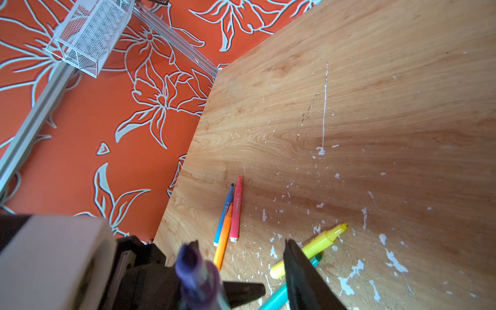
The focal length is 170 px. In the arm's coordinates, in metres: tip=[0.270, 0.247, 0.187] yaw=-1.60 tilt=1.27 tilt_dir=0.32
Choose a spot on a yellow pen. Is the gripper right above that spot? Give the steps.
Yellow pen: at (323, 241)
Going straight down, the gripper lands at: (240, 249)
Offset right in the picture ≈ -0.025 m (measured in the arm's xy plane; from this camera angle, the point appears right of the landing spot)
Offset up in the picture ≈ 0.027 m
Picture right, in the arm's axes = (cos(yaw), sin(yaw)) = (cos(-1.60), sin(-1.60)) = (-0.029, -1.000)
Picture up, in the arm's axes = (-sin(yaw), cos(yaw)) = (1.000, -0.029)
Move = offset right × picture right + offset up × picture up = -0.025 × (-0.029, -1.000) + 0.027 × (1.000, -0.029) = (0.028, 0.024) m
New position = tip + move = (0.270, 0.247) + (0.028, 0.024) = (0.298, 0.271) m
Distance to move = √(0.028² + 0.024²) = 0.037 m
Lined up (within 0.02 m)? 0.037 ≥ 0.02, so no
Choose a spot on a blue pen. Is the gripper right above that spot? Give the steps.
Blue pen: at (230, 198)
Going straight down, the gripper lands at: (240, 249)
Offset right in the picture ≈ -0.206 m
Offset up in the picture ≈ 0.134 m
Picture right, in the arm's axes = (cos(yaw), sin(yaw)) = (cos(-1.60), sin(-1.60)) = (-0.029, -1.000)
Picture up, in the arm's axes = (-sin(yaw), cos(yaw)) = (1.000, -0.029)
Move = offset right × picture right + offset up × picture up = -0.206 × (-0.029, -1.000) + 0.134 × (1.000, -0.029) = (0.140, 0.202) m
New position = tip + move = (0.270, 0.247) + (0.140, 0.202) = (0.410, 0.449) m
Distance to move = √(0.140² + 0.202²) = 0.246 m
Lined up (within 0.02 m)? 0.246 ≥ 0.02, so no
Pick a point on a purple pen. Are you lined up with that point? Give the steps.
Purple pen: at (202, 289)
Going straight down, the gripper lands at: (240, 249)
Offset right in the picture ≈ 0.006 m (measured in the arm's xy plane; from this camera angle, the point appears left of the landing spot)
Offset up in the picture ≈ -0.017 m
Picture right, in the arm's axes = (cos(yaw), sin(yaw)) = (cos(-1.60), sin(-1.60)) = (-0.029, -1.000)
Picture up, in the arm's axes = (-sin(yaw), cos(yaw)) = (1.000, -0.029)
Move = offset right × picture right + offset up × picture up = 0.006 × (-0.029, -1.000) + (-0.017) × (1.000, -0.029) = (-0.017, -0.006) m
New position = tip + move = (0.270, 0.247) + (-0.017, -0.006) = (0.253, 0.241) m
Distance to move = √((-0.017)² + (-0.006)²) = 0.018 m
Lined up (within 0.02 m)? 0.018 < 0.02, so yes
